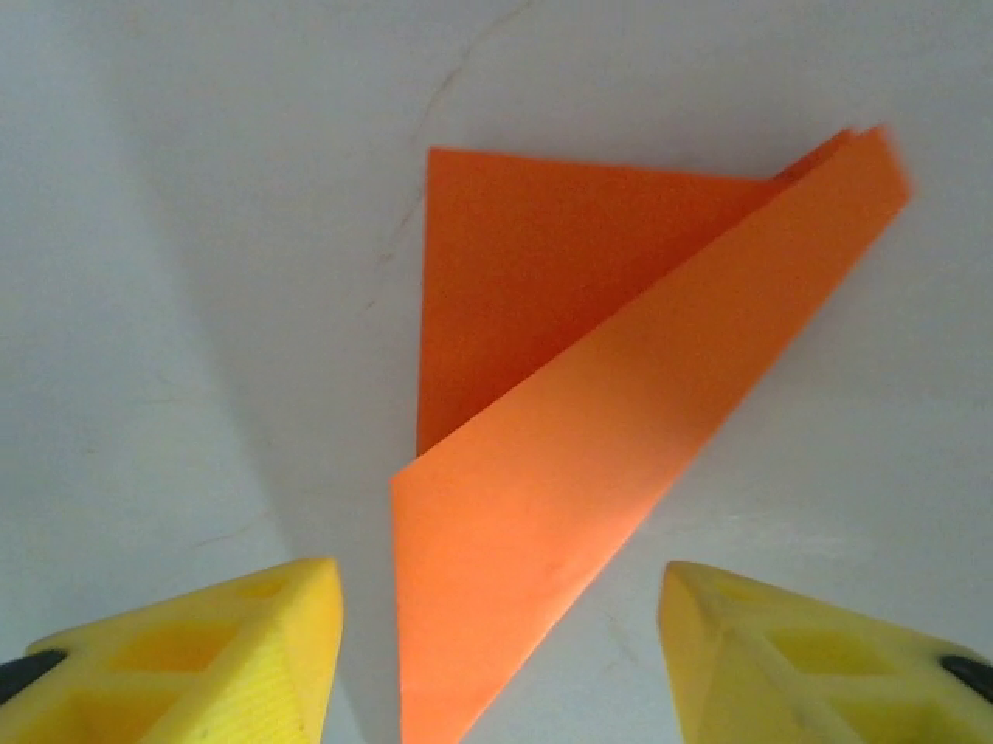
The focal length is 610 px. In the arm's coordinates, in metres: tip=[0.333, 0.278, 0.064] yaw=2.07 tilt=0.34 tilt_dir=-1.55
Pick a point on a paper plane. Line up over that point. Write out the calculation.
Paper plane: pixel (590, 419)
Going straight down, the gripper lands at: (548, 494)
Error right in the image ≈ 0.007 m
Error up in the image ≈ 0.018 m
Image right, in the arm's axes = (cos(yaw), sin(yaw)) = (cos(2.07), sin(2.07)) = (-0.479, 0.878)
Image up, in the arm's axes = (-sin(yaw), cos(yaw)) = (-0.878, -0.479)
Move = error right · image right + error up · image up = 0.007 · (-0.479, 0.878) + 0.018 · (-0.878, -0.479) = (-0.019, -0.002) m
Target = tip + move = (0.333, 0.278) + (-0.019, -0.002) = (0.314, 0.276) m
Distance to move = √((-0.019)² + (-0.002)²) = 0.019 m
Lined up to begin with (within 0.02 m)? 0.019 < 0.02, so yes
